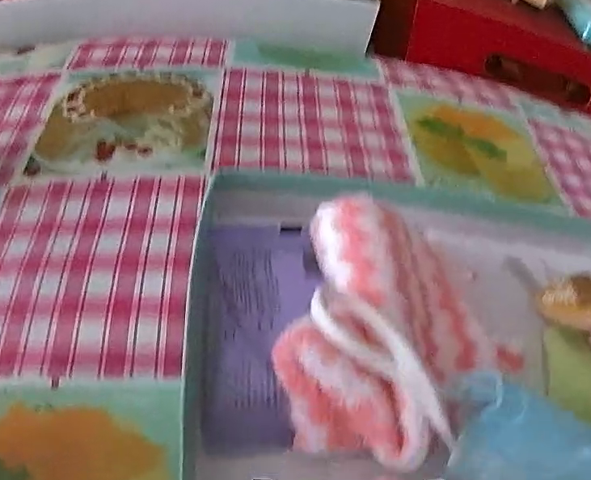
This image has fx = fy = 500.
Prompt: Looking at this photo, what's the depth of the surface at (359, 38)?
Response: About 441 mm.

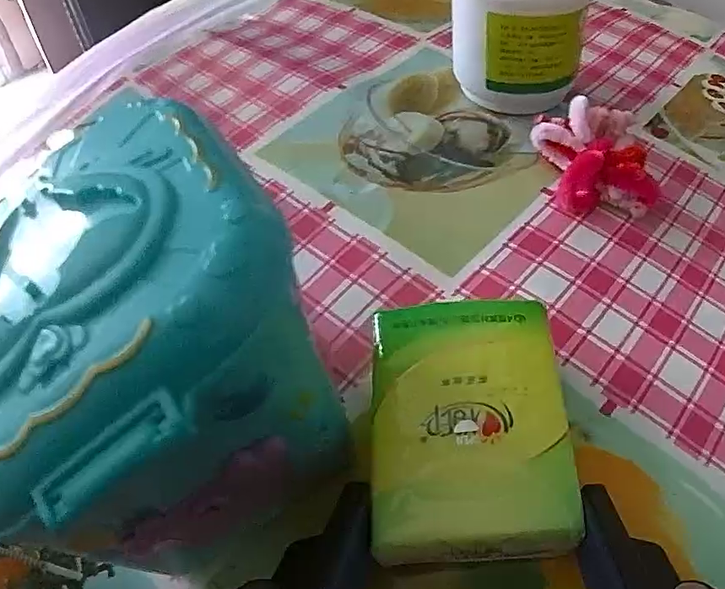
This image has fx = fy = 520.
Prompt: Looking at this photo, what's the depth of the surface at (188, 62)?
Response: About 279 mm.

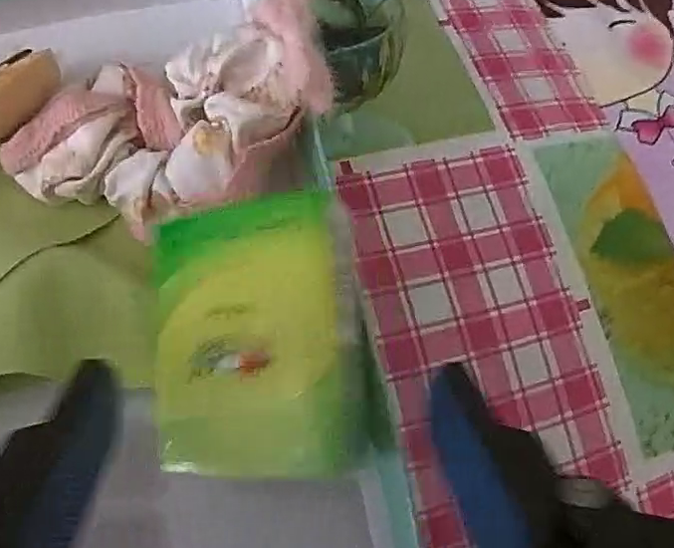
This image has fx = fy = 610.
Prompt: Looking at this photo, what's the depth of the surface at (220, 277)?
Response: About 124 mm.

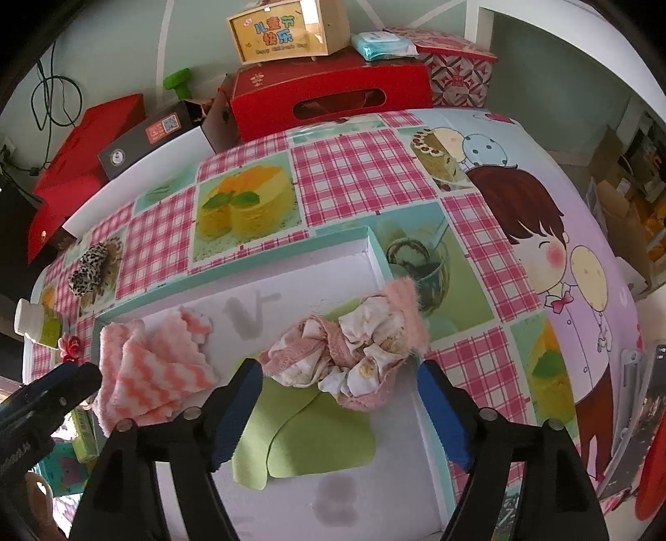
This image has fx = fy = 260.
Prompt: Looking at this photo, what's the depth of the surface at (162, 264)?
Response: About 222 mm.

